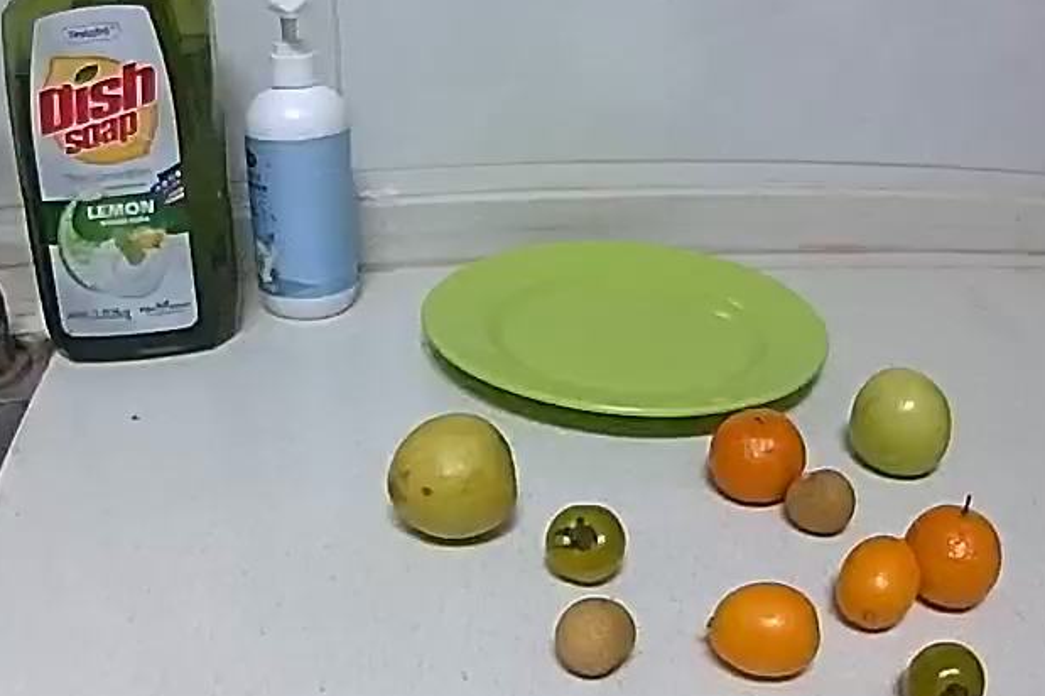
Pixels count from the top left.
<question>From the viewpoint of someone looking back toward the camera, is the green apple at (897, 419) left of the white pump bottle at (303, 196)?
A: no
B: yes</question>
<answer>B</answer>
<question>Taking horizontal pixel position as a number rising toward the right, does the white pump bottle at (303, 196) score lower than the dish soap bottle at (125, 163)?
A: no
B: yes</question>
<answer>A</answer>
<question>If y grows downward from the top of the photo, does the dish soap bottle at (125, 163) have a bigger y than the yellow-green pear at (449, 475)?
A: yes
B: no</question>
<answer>B</answer>
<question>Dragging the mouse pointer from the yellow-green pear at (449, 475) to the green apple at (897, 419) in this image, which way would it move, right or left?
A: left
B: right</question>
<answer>B</answer>
